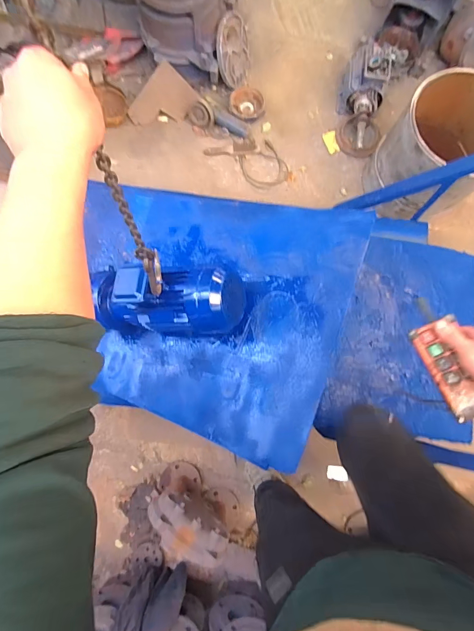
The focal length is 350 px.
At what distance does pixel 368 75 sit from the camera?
4.814ft

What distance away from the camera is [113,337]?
1.187 metres

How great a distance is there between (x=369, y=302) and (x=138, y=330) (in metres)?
0.816

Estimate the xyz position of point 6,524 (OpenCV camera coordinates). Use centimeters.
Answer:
(-12.6, 11.4, 19.4)

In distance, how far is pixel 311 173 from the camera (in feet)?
5.267

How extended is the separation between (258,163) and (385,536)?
1445 millimetres

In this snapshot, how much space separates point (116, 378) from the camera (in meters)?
1.144

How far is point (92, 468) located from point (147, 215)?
0.968m

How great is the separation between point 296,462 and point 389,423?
24.7 cm

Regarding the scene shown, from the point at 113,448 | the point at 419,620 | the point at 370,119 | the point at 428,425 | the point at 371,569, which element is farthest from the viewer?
the point at 370,119

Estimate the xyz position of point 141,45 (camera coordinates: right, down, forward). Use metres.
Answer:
(-0.428, -1.210, 1.583)

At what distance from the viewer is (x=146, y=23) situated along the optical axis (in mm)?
1397

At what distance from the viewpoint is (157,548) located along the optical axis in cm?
128.5

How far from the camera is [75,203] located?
0.298m

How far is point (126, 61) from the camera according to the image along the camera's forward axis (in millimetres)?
1604

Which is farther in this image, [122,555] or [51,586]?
[122,555]

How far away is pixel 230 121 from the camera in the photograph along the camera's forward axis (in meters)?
1.575

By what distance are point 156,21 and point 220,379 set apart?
1407mm

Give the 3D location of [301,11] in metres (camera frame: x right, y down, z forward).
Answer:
(0.314, -1.488, 1.730)

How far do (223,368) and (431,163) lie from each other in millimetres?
988

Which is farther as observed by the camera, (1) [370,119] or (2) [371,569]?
(1) [370,119]

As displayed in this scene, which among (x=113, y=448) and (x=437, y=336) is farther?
(x=113, y=448)

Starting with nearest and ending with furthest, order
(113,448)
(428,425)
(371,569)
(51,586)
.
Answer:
(51,586) < (371,569) < (428,425) < (113,448)
